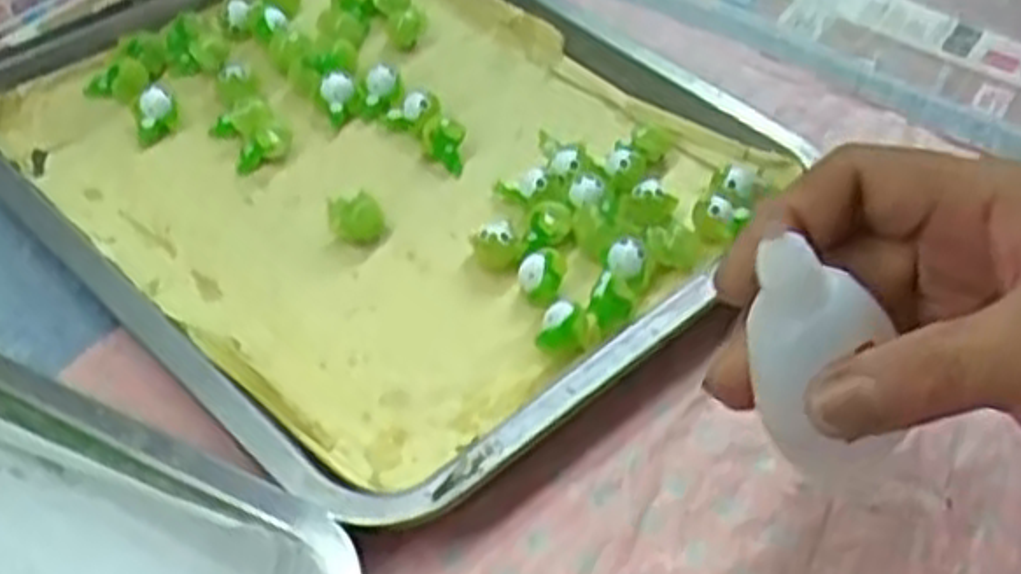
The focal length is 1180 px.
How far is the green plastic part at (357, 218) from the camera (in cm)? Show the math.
Edge pixels: (327, 218), (385, 218)
Real size ≈ 2.3 cm
Size in the image = 385 - 327 = 58 px
Depth = focal length * real size / size in the image = 1180 * 2.3 / 58 = 46.8 cm
